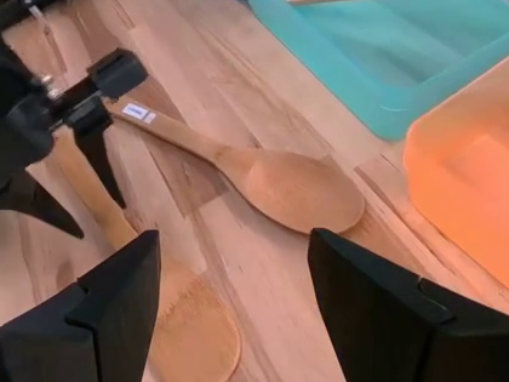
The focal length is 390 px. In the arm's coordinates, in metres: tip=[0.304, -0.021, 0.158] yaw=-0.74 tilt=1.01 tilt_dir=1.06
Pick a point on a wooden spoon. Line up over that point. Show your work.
Wooden spoon: at (297, 187)
Where the gripper would land: (316, 357)
Gap right in the image ≈ 0.007 m (measured in the arm's xy plane; from this camera angle, the point appears left of the landing spot)
Gap up in the image ≈ 0.117 m
Image right, in the arm's axes = (cos(yaw), sin(yaw)) = (cos(-0.74), sin(-0.74)) = (0.738, -0.674)
Image up, in the arm's axes = (-sin(yaw), cos(yaw)) = (0.674, 0.738)
Move = gap right × image right + gap up × image up = 0.007 × (0.738, -0.674) + 0.117 × (0.674, 0.738) = (0.084, 0.082) m
Goal = tip + move = (0.304, -0.021) + (0.084, 0.082) = (0.388, 0.061) m
Length of the move = √(0.084² + 0.082²) = 0.117 m
Lined up before moving (within 0.02 m)? 0.117 ≥ 0.02, so no
